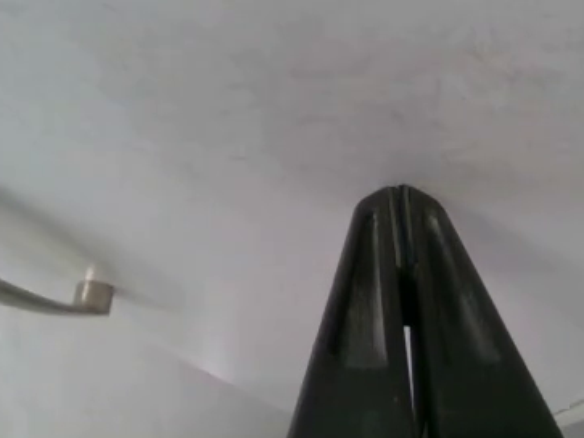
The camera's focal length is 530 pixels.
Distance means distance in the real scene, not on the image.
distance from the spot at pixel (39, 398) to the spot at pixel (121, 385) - 6.1 in.
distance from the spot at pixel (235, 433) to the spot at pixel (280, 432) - 2.9 in.
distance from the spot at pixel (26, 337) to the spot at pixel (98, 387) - 7.3 in.
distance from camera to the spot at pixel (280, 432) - 32.8 in.
